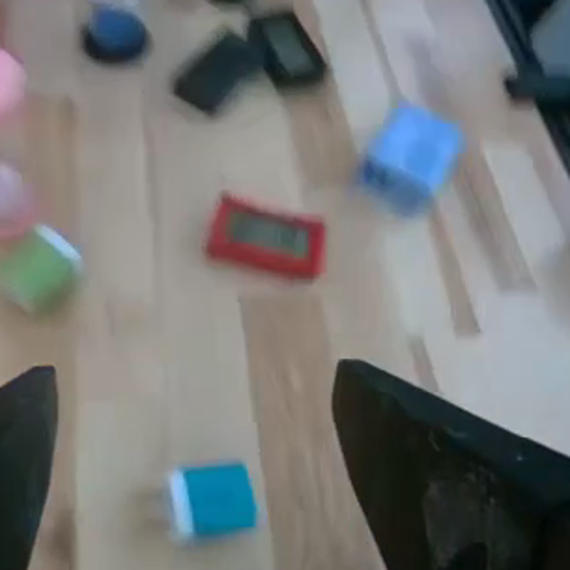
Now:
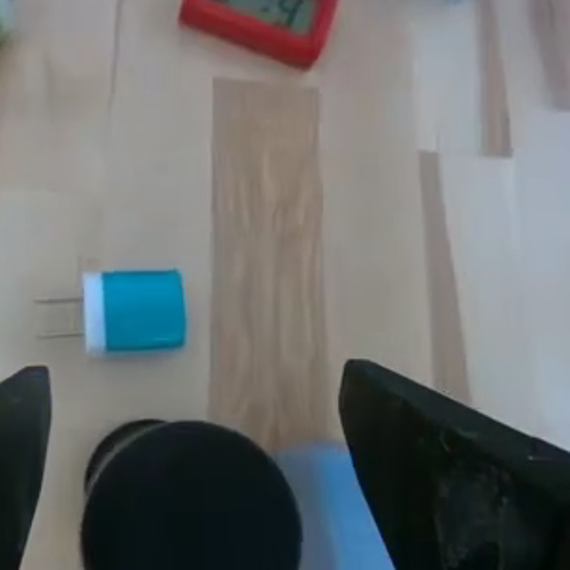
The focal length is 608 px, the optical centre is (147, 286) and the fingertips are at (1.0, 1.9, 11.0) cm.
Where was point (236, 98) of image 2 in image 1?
[259, 311]
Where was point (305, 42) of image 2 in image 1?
[305, 262]
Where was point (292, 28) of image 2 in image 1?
[294, 252]
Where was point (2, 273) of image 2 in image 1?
[93, 480]
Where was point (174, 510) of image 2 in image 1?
out of view
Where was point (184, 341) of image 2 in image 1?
[254, 521]
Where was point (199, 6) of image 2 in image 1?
[222, 244]
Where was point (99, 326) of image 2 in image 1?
[188, 515]
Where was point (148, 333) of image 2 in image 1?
[226, 518]
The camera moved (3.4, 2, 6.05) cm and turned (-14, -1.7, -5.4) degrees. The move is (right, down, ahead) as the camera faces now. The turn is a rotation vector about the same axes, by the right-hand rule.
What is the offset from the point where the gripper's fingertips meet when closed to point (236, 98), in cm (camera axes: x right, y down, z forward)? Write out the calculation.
Match in image 1: (259, 311)
Lens distortion: small
Corrected for the turn = (259, 311) rotated by (14, 1.7, 5.4) degrees = (284, 172)
Disparity in y = 172 - 98 = 74 px
Pixels from centre = 172 - 286 = -114 px
Depth = (focal length * move down - pixels from centre * move ahead) / disparity = (608 * 2 - (-114) * 6.05) / 74 = (1216 - (-689.7)) / 74 = 1905.7 / 74 = 25.8 cm
Right of the camera = (x - centre x) * depth / focal length = (236 - 147) * 25.8 / 608 = 3.8 cm
Down from the camera = (y - centre y) * depth / focal length = (98 - 286) * 25.8 / 608 = -8.0 cm
From the fingertips = (right, down, depth) - fingertips = (3.8, -8.0, 25.8) - (1.0, 1.9, 11.0) = (2.8, -9.9, 14.8) cm
If I closed now, would that point be between the fingertips? no
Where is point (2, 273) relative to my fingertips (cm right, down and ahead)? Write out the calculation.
Match in image 1: (93, 480)
Lens distortion: small
Corrected for the turn = (93, 480) rotated by (14, 1.7, 5.4) degrees = (103, 320)
Disparity in x = 103 - 2 = 101 px
Pixels from centre = 103 - 147 = -44 px
Depth = (focal length * move right - pixels from centre * move ahead) / disparity = (608 * 3.4 - (-44) * 6.05) / 101 = (2067.2 - (-266.2)) / 101 = 2333.4 / 101 = 23.1 cm
Right of the camera = (x - centre x) * depth / focal length = (2 - 147) * 23.1 / 608 = -5.5 cm
Down from the camera = (y - centre y) * depth / focal length = (273 - 286) * 23.1 / 608 = -0.5 cm
From the fingertips = (right, down, depth) - fingertips = (-5.5, -0.5, 23.1) - (1.0, 1.9, 11.0) = (-6.5, -2.4, 12.1) cm
If I closed now, would that point be between the fingertips? no
